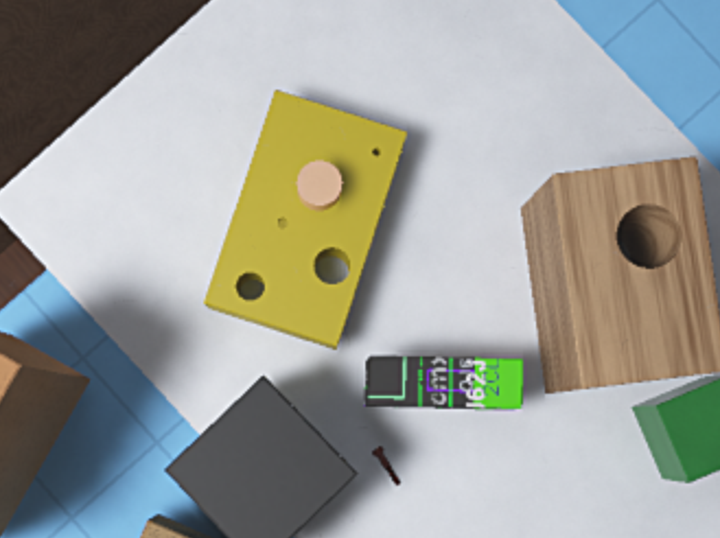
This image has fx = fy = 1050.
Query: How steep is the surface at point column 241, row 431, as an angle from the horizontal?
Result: 0°.
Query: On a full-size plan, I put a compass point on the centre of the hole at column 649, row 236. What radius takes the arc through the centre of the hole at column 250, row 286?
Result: 177 millimetres.
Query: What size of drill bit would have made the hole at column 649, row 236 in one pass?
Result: 29 millimetres.
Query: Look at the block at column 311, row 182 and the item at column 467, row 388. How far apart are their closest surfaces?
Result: 16 millimetres.
